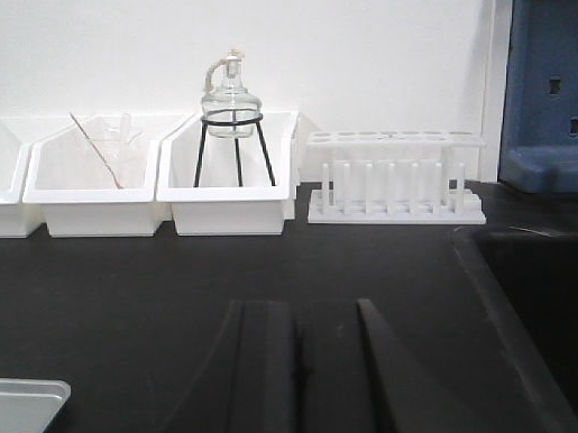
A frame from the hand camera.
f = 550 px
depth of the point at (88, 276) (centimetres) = 58.9
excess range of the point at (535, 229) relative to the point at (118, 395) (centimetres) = 23.7
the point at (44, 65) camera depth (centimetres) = 82.9
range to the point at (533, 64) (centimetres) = 73.9
